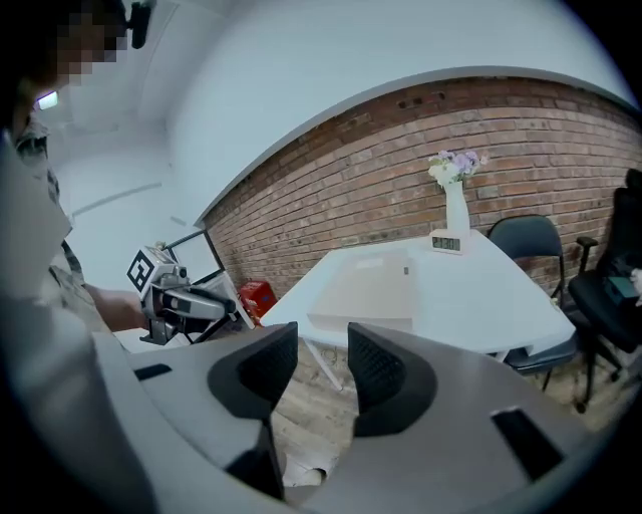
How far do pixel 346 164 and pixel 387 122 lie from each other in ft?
0.942

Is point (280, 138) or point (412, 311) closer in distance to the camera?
point (412, 311)

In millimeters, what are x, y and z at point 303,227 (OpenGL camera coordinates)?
(-128, 162, -1012)

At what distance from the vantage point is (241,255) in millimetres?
1557

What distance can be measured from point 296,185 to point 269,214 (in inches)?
13.60

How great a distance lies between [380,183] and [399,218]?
19.9cm

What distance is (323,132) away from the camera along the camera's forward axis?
0.702m

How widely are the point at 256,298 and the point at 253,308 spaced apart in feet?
0.661

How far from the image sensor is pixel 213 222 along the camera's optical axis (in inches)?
64.11

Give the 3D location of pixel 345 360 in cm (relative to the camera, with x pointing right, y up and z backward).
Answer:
(17.2, -81.4, -98.3)

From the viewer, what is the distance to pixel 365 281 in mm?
407

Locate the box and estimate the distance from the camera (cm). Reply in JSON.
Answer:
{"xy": [366, 285], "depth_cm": 38.9}

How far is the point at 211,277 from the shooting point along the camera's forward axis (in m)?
1.322

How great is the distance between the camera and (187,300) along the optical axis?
17.7cm

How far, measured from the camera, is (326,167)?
0.780m

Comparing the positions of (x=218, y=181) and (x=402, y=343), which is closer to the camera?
(x=402, y=343)

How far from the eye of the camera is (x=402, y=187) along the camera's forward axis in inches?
25.43

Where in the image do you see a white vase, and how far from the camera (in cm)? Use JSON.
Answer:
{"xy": [456, 211], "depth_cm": 48.1}

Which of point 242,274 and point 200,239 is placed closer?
point 200,239
